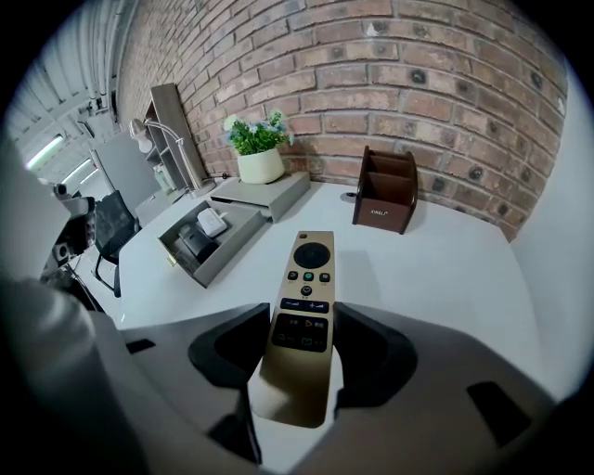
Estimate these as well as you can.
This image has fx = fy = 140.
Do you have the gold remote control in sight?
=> yes
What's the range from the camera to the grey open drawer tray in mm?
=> 237 mm
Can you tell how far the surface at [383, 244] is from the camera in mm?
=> 226 mm
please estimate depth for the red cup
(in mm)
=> no red cup in view
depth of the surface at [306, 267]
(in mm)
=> 111 mm
